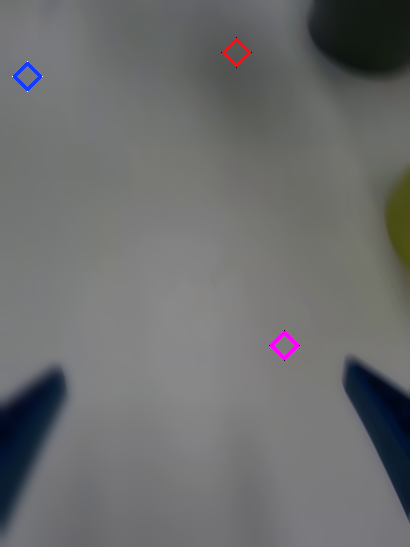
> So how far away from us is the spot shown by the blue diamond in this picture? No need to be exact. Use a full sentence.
Relative to the camera, the spot shown by the blue diamond sits at a depth of 42 centimeters.
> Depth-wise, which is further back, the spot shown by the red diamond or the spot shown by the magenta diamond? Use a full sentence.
Of the two, the spot shown by the red diamond and the spot shown by the magenta diamond, the farther is the spot shown by the red diamond.
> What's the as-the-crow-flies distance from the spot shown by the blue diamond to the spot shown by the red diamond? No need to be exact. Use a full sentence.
The real-world distance between the spot shown by the blue diamond and the spot shown by the red diamond is approximately 25 centimeters.
